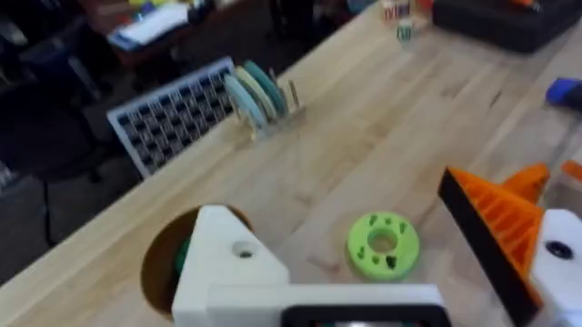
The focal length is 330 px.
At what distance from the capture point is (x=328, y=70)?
75.7 centimetres

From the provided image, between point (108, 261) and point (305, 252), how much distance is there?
317 millimetres

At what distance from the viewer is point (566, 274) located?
10.1 cm

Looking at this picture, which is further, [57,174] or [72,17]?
[72,17]

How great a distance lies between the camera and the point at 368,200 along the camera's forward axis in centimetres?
49.8

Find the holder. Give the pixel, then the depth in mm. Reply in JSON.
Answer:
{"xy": [265, 98], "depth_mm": 594}

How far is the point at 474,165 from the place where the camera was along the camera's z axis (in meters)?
0.499

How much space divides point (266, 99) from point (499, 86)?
42.3 cm

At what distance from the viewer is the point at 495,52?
2.195 ft

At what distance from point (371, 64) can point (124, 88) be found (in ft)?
8.244

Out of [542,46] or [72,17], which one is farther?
[72,17]

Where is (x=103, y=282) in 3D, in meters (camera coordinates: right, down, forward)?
(-0.280, 0.174, 0.500)

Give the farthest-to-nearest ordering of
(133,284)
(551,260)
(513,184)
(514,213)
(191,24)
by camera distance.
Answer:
(191,24), (133,284), (513,184), (514,213), (551,260)

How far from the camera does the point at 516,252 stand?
0.118 metres

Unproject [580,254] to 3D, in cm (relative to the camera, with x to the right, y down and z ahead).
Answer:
(9.6, 2.9, 10.9)

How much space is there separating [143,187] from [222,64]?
1081 mm

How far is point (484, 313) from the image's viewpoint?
36.2cm

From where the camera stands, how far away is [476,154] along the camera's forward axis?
1.676 ft
